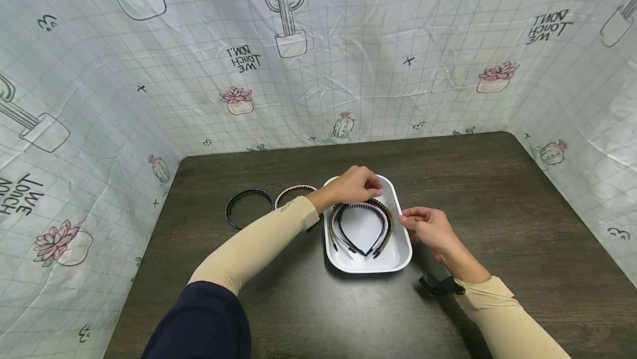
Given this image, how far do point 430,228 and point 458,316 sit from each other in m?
0.190

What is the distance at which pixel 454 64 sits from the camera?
0.524 metres

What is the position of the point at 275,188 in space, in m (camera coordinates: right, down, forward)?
(-0.089, 0.027, 0.650)

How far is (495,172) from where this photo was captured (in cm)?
61.7

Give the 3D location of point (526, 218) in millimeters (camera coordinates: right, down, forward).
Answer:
(491, 98, 540)

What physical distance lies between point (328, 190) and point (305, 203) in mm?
57

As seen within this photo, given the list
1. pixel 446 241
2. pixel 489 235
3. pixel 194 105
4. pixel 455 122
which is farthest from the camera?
pixel 455 122

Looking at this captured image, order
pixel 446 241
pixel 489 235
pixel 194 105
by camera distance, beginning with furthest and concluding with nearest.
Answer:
pixel 194 105
pixel 489 235
pixel 446 241

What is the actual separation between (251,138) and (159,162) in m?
0.255

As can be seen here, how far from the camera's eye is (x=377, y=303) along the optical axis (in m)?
0.463

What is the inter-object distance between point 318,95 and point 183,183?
1.554 ft

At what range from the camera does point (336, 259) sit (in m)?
0.505

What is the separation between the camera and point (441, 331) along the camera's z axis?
43.0cm

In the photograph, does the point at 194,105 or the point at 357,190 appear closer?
the point at 357,190

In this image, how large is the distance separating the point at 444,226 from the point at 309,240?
0.278m

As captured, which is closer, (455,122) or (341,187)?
(341,187)

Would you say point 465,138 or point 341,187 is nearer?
point 341,187

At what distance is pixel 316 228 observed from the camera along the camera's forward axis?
0.567m

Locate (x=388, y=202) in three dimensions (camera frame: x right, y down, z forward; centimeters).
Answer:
(18.8, 6.0, 56.4)

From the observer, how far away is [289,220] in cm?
39.5

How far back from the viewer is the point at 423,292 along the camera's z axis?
47.0cm

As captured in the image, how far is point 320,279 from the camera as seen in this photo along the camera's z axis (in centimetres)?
50.1

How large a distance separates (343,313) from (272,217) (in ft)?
0.839
